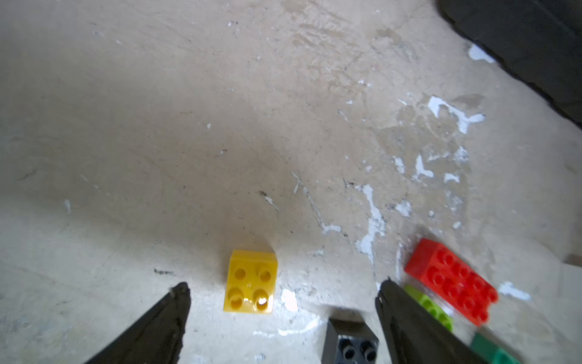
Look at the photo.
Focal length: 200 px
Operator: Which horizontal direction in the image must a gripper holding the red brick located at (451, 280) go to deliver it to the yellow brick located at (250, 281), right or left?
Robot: Left
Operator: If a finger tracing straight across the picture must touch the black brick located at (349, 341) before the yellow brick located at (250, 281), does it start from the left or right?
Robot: Right
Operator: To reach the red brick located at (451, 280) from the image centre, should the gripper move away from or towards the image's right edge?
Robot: Towards
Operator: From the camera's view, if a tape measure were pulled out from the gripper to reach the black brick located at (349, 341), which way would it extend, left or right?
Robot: Right
